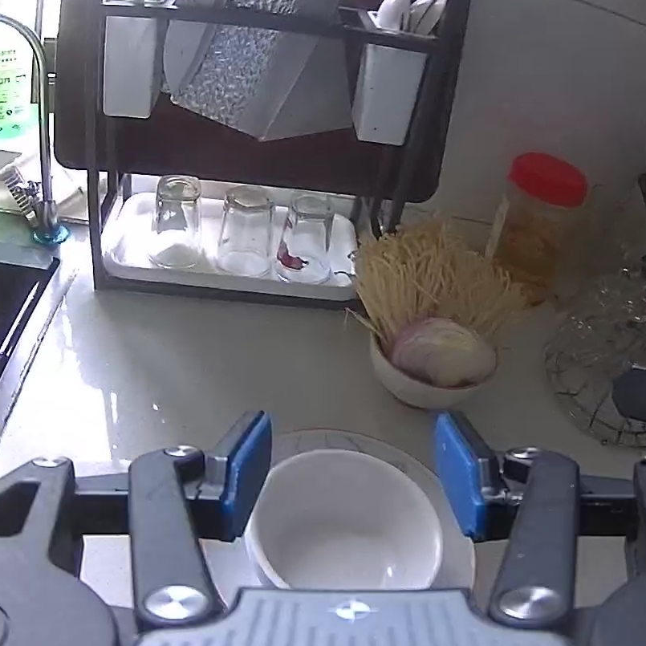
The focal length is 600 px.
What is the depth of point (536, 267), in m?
0.690
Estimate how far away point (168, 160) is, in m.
0.583
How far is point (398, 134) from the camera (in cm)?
52.5
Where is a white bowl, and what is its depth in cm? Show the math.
Location: (420, 395)
Edge pixels: (372, 363), (466, 398)
Apparent span = √((466 - 372)² + (398 - 363)²) = 100 px
Physical span ≈ 8.6 cm
Distance from the camera = focal length × physical span / apparent span = 600 × 8.6 / 100 = 51.6 cm
